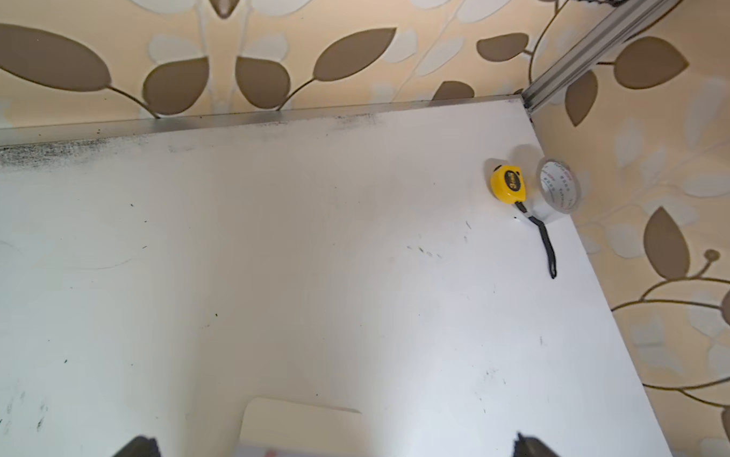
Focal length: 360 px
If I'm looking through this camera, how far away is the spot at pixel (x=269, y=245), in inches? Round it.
roughly 18 in
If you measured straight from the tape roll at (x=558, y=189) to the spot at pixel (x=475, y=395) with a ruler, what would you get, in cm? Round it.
roughly 35 cm
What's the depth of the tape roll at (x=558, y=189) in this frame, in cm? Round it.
roughly 63 cm
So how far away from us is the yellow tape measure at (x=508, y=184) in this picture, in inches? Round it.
roughly 24 in
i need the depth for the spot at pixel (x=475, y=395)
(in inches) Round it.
roughly 19 in
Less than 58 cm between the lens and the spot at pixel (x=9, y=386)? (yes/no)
yes
